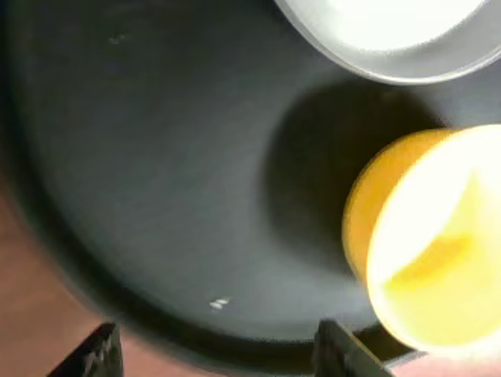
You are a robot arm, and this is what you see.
From the hand's current position, the round black tray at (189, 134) is to the left.
The straight-line distance between the gripper tips and the yellow bowl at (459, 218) is 0.245m.
The distance from the camera to the round black tray comes out to 0.238m.
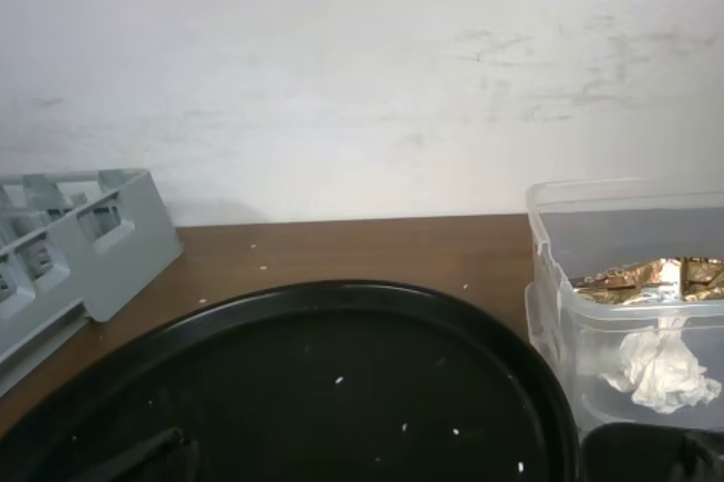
From the hand's current position, the gold foil wrapper is to the right.
The distance from the camera to the gold foil wrapper comes out to 0.397m.
